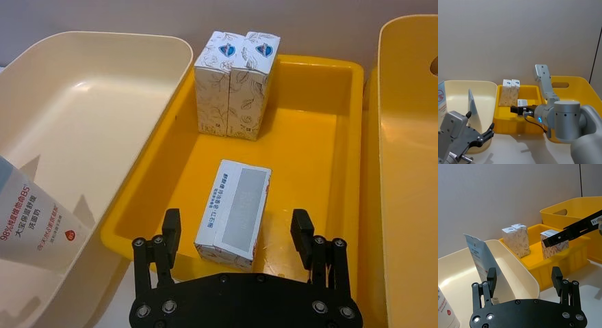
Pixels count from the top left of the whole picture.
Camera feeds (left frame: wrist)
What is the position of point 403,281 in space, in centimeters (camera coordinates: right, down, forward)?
(15.5, 10.0, 22.4)

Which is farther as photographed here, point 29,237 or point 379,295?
point 29,237

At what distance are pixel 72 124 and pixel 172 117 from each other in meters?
0.20

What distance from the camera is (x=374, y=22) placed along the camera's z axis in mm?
251

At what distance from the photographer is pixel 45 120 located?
0.39 m

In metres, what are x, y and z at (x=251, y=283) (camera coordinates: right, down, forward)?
(0.014, 0.054, 0.120)

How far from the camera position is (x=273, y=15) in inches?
10.82

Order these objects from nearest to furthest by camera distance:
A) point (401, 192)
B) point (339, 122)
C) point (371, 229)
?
point (371, 229) → point (401, 192) → point (339, 122)

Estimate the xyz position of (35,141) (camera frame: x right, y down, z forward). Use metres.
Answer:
(-0.256, -0.031, 0.370)

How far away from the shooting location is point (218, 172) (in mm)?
179

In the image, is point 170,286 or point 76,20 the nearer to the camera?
point 170,286

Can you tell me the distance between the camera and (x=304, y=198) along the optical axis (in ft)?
0.89

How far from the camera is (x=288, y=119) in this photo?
0.33 m

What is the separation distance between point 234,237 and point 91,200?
0.718ft

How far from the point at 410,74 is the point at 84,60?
0.42 metres

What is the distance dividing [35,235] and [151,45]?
0.26 meters

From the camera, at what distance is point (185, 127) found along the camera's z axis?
292mm

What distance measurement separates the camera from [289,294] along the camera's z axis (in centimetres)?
11.5

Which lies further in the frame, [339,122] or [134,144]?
[134,144]

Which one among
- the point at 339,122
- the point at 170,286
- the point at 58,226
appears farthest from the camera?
the point at 339,122

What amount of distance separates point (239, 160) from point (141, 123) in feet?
0.49

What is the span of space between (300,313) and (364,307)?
0.07 meters

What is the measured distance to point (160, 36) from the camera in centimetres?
33.6
